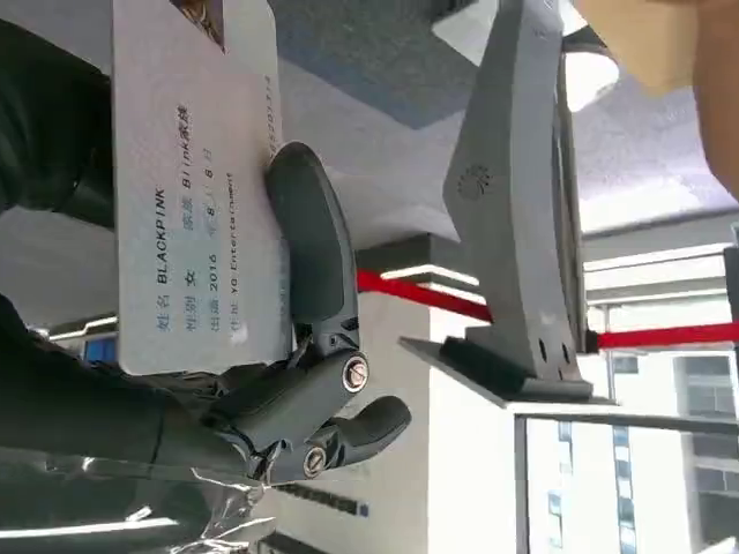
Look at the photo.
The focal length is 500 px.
Compute the depth of point x=412, y=200 in camera coordinates.

2.83 metres

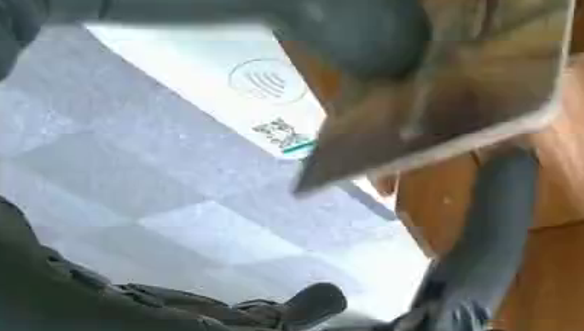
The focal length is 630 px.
Compute the depth of point x=231, y=188 in camera coordinates.

2.25 metres

